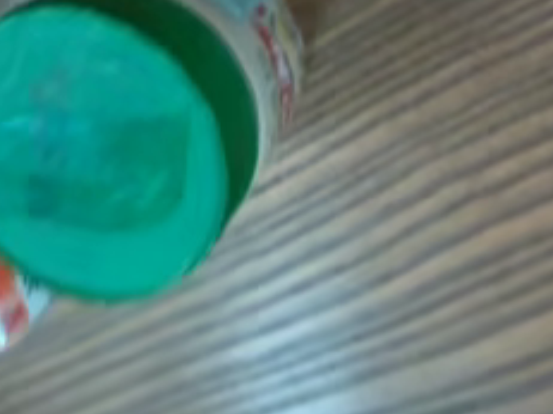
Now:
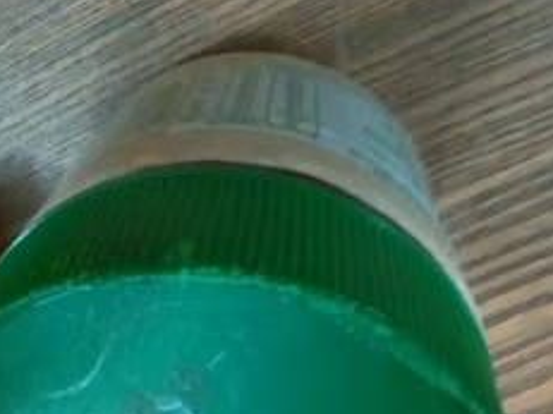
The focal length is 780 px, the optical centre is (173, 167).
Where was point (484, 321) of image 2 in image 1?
[358, 130]
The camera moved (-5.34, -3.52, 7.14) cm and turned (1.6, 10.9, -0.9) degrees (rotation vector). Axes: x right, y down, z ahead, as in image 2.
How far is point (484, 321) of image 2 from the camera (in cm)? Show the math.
Match in image 1: (358, 130)
Lens distortion: small
Corrected for the turn = (358, 130) rotated by (-1.6, -10.9, 0.9) degrees = (207, 154)
Parallax in x = 207 - 484 = -277 px
Pixels from centre = 207 - 173 = 34 px
Depth = (focal length * move right - pixels from centre * move ahead) / parallax = (780 * (-5.34) - 34 * 7.14) / (-277) = (-4165.2 - 242.76) / (-277) = -4407.96 / (-277) = 15.9 cm
